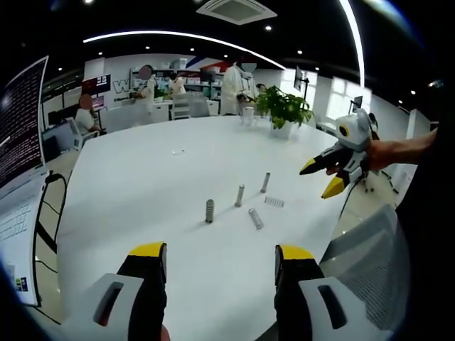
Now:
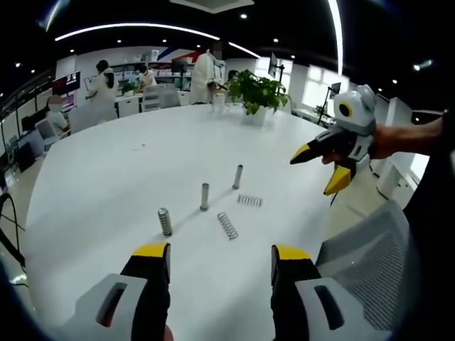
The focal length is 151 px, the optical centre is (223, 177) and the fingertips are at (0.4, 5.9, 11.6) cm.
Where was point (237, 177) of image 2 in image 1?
[264, 182]
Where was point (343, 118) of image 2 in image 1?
[342, 137]
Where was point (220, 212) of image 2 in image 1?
[250, 208]
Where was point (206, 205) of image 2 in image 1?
[240, 202]
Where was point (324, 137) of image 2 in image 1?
[327, 153]
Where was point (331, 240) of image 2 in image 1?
[337, 239]
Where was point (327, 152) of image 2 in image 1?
[330, 165]
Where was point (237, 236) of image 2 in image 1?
[263, 227]
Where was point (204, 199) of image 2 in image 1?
[239, 198]
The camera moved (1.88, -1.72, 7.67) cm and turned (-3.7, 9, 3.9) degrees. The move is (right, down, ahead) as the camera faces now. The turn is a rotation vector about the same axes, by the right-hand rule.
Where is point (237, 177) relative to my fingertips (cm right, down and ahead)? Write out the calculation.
Match in image 1: (264, 182)
Lens distortion: small
Without the rotation = (264, 182) rotated by (3.7, -9, -3.9) degrees = (239, 170)
Disparity in y = 170 - 177 = -7 px, too small to triangulate
Depth: about 32.8 cm
Right of the camera: about 2.9 cm
Down from the camera: about -0.1 cm
Offset = (right, down, depth) - fingertips = (2.9, -0.1, 32.8) - (0.4, 5.9, 11.6) = (2.5, -6.0, 21.2) cm
Would closing now pinch that exact spot? no
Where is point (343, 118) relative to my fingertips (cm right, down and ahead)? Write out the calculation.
Match in image 1: (342, 137)
Lens distortion: too large to triangulate
Depth: about 18.3 cm
Right of the camera: about 20.4 cm
Down from the camera: about -10.2 cm
Offset = (right, down, depth) - fingertips = (20.4, -10.2, 18.3) - (0.4, 5.9, 11.6) = (20.0, -16.1, 6.7) cm
Would closing now pinch that exact spot? no
